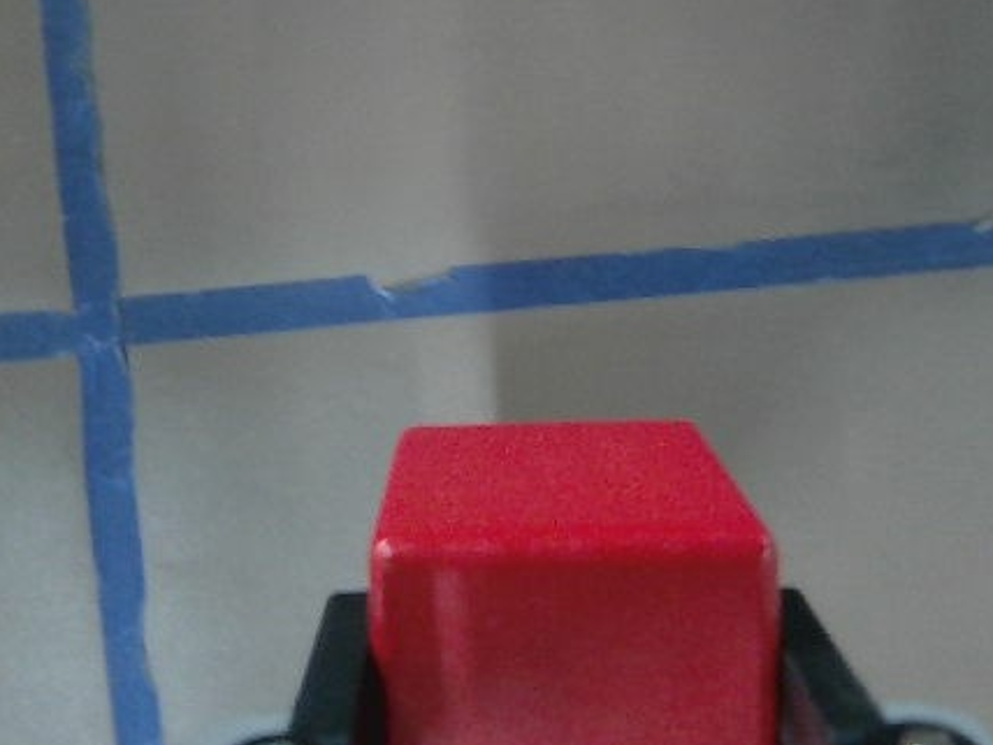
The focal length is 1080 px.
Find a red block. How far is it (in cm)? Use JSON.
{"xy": [574, 574], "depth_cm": 13.1}
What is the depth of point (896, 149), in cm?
21.9
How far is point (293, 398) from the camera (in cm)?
22.0
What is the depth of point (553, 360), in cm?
22.2
